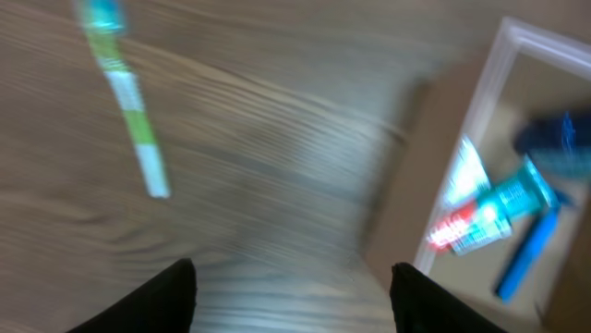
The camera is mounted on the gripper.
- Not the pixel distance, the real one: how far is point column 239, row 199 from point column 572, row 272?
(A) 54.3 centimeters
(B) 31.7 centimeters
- (B) 31.7 centimeters
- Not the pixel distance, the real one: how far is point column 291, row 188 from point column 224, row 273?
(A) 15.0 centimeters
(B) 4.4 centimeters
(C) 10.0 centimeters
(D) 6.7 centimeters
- (C) 10.0 centimeters
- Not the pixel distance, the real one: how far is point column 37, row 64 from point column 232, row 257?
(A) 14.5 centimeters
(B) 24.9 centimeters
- (B) 24.9 centimeters
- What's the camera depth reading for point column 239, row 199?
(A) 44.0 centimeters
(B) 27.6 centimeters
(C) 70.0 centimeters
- (B) 27.6 centimeters
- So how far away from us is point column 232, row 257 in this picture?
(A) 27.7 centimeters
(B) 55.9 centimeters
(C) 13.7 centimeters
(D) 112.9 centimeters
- (A) 27.7 centimeters
